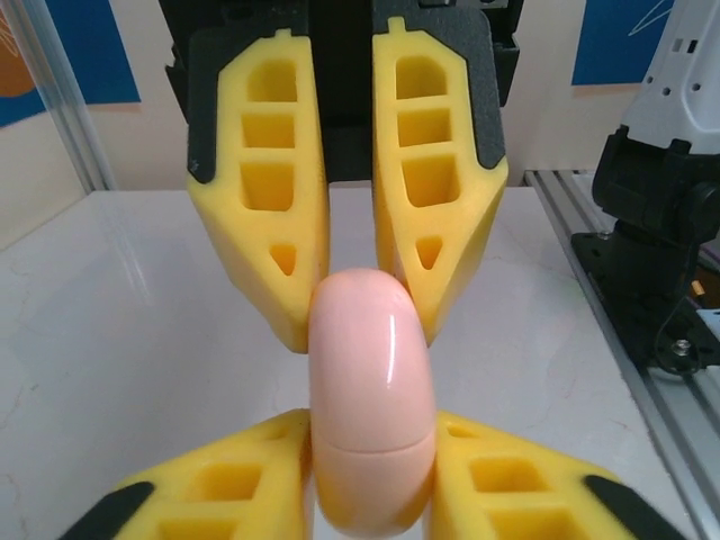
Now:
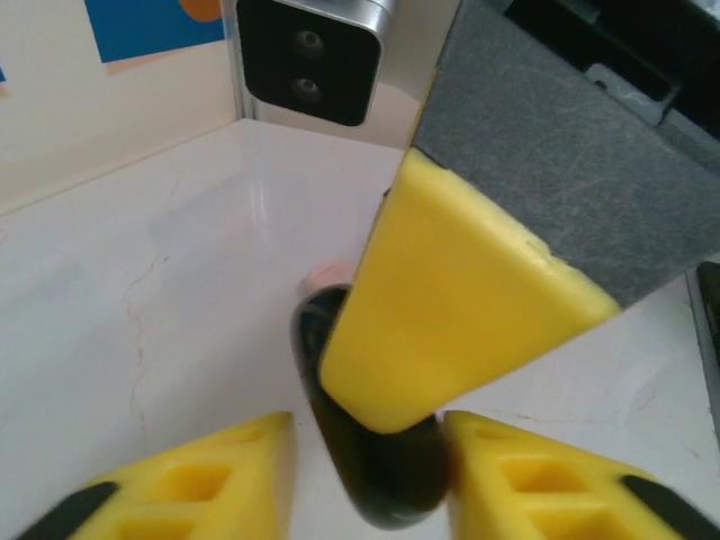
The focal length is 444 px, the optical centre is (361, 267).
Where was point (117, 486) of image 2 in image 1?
on the gripper
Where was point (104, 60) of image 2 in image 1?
out of view
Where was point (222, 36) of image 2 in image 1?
[42, 108]
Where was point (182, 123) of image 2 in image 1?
[18, 213]
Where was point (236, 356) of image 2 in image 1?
hidden
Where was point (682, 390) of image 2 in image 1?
[595, 366]
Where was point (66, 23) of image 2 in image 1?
out of view
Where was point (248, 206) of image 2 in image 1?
[122, 294]
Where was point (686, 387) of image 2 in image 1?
[597, 361]
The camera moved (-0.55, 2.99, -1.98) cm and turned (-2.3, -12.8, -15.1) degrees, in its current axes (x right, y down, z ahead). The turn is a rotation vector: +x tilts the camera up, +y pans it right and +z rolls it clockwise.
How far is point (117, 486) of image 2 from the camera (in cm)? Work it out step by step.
Match in image 1: it moves with the camera, so can't triangulate
Estimated depth ≈ 6.3 cm
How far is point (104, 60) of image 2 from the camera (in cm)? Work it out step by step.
Match in image 1: out of view, so can't triangulate
Estimated depth ≈ 59.2 cm
